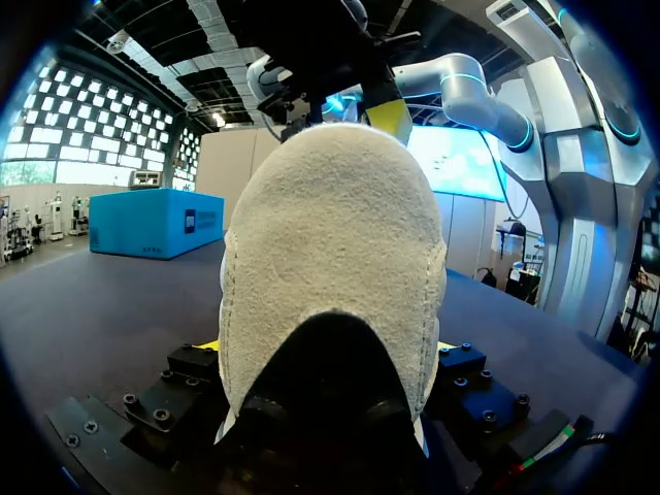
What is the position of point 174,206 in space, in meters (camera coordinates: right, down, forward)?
(-0.308, -0.092, 0.352)

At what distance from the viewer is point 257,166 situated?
230.1 cm

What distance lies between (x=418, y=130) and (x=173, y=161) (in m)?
6.300

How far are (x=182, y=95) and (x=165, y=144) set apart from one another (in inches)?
59.97

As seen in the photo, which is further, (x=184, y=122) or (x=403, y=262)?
(x=184, y=122)

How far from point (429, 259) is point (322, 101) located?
0.146m

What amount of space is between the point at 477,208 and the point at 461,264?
727mm

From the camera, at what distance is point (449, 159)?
1.601 meters

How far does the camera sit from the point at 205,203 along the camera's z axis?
517 millimetres

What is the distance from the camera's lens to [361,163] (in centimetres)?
6.4

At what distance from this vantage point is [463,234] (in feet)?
7.433

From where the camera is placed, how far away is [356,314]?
0.060 meters

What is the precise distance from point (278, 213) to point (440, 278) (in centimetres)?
5.8

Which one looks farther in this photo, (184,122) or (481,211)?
(184,122)

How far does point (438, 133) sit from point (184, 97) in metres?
6.322

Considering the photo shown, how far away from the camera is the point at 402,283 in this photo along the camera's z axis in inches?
2.50

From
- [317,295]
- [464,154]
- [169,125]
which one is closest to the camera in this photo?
[317,295]

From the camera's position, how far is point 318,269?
0.207ft

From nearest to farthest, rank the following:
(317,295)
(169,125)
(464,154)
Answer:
(317,295), (464,154), (169,125)

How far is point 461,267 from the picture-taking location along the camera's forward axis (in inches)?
92.14

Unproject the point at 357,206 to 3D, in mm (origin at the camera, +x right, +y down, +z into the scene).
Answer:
(9, -14, 65)

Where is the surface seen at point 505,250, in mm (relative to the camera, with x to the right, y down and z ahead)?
(2352, -32, 2186)

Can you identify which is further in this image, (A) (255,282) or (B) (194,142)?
(B) (194,142)
